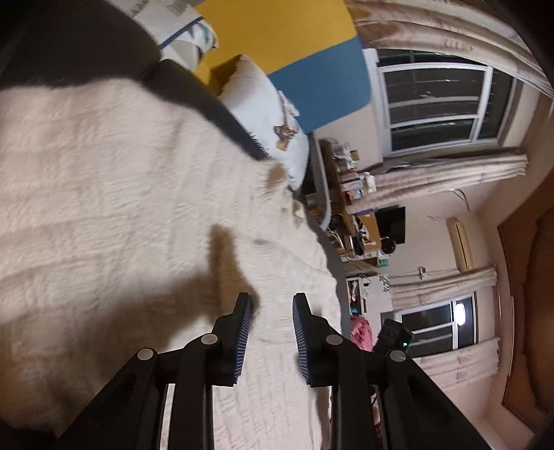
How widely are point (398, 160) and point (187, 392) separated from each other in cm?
193.7

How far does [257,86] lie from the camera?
0.52m

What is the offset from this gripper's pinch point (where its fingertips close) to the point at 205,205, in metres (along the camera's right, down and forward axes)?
(-0.043, -0.058, 0.002)

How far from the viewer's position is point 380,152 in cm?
141.1

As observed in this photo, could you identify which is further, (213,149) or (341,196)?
(341,196)

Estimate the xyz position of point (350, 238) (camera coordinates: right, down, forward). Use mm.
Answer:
(660, -25, 1712)

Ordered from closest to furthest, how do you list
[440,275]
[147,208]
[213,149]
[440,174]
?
[147,208] → [213,149] → [440,174] → [440,275]

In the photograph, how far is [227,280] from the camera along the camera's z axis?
139mm

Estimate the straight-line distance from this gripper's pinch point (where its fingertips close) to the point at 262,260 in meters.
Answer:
0.05

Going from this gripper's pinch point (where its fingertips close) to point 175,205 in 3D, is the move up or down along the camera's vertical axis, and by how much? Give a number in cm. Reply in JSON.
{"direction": "up", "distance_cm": 5.5}

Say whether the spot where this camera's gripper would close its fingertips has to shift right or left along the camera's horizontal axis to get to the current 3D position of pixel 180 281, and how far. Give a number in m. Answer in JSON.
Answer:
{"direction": "left", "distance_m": 0.049}

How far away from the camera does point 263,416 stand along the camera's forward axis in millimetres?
134

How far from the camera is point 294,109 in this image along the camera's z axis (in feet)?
2.24

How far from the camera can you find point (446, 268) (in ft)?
7.54

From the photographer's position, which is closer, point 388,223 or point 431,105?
point 431,105

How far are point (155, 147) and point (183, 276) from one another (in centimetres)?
7.3

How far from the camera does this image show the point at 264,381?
151 mm

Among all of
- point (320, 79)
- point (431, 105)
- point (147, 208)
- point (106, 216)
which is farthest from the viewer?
point (431, 105)

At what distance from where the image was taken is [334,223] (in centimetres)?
147.1

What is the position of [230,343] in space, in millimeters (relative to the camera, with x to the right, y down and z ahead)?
(-17, 41, 78)

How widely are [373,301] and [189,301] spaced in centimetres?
299.9

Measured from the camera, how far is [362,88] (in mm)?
705

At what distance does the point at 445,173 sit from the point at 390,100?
31.63 inches

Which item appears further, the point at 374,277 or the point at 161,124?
the point at 374,277

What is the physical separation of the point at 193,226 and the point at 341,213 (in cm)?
113.5

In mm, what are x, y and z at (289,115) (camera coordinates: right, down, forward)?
(61, -445, 655)

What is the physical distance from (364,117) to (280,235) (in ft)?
4.26
